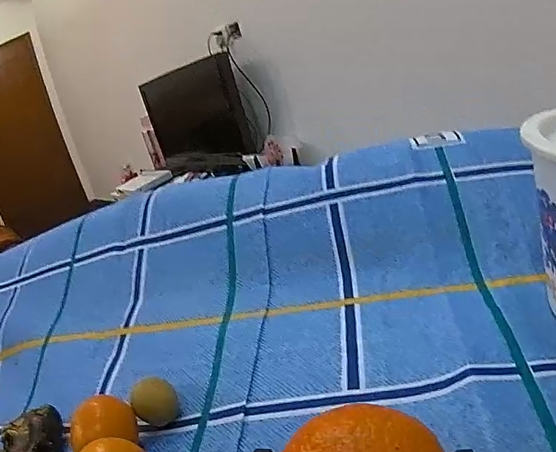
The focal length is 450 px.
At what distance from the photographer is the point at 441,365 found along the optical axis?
7.21 inches

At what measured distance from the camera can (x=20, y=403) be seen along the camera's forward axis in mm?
272

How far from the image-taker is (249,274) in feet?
0.98

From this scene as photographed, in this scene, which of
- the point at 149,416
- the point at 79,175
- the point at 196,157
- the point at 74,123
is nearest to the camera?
the point at 149,416

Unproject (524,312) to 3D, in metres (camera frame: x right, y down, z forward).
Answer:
(0.125, 0.040, 0.202)

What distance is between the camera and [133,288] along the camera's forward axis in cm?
32.4

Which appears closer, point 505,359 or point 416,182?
point 505,359

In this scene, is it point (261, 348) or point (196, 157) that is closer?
point (261, 348)

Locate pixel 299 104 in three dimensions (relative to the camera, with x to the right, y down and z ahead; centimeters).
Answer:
(6.6, -46.0, 166.0)

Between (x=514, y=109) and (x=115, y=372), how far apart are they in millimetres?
1138

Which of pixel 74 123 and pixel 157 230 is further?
pixel 74 123

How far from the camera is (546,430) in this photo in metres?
0.13

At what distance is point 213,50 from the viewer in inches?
72.52

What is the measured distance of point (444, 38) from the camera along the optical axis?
3.690ft

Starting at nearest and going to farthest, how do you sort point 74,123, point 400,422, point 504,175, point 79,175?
point 400,422
point 504,175
point 74,123
point 79,175

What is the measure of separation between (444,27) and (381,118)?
0.39 metres

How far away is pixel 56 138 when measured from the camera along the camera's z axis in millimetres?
4060

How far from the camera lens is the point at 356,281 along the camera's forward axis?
269 millimetres

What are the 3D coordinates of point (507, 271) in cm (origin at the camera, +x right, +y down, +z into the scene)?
(13.3, 2.2, 23.8)

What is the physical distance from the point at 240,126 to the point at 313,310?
5.243ft

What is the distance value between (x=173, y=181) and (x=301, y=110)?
0.81m

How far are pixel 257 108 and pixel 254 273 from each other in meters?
1.62

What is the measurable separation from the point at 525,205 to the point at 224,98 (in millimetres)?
1634
